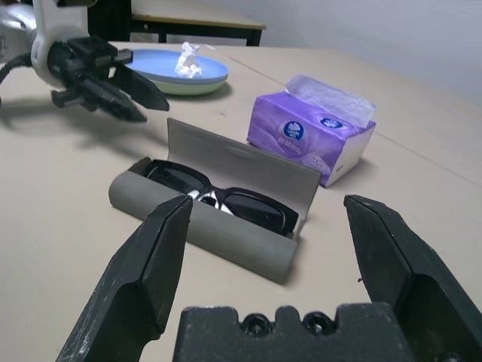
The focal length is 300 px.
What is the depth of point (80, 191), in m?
0.253
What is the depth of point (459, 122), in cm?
65.6
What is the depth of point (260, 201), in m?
0.246
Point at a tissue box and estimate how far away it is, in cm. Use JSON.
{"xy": [294, 128], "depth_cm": 33.1}
